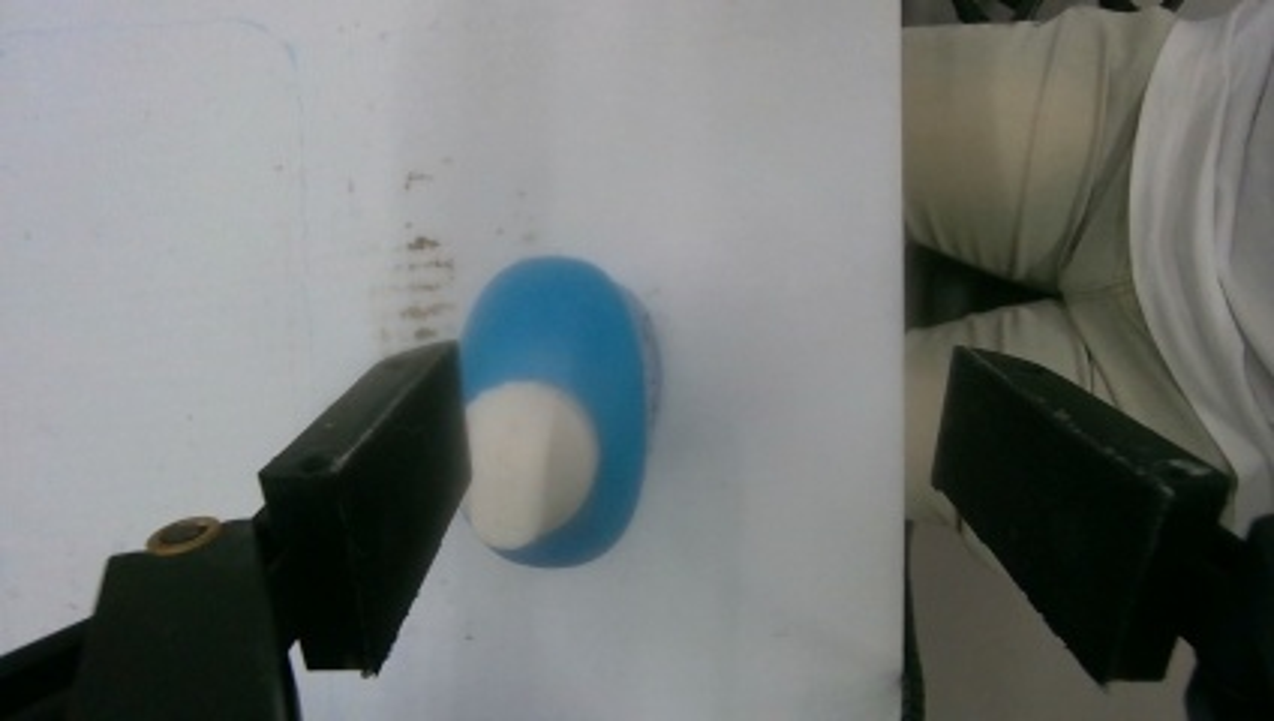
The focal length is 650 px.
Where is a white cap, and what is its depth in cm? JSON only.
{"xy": [518, 461], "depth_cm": 13.3}
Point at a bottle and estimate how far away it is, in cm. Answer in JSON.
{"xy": [581, 346], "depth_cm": 16.0}
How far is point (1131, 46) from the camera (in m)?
0.41
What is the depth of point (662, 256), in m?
0.32
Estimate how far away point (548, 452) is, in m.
0.14
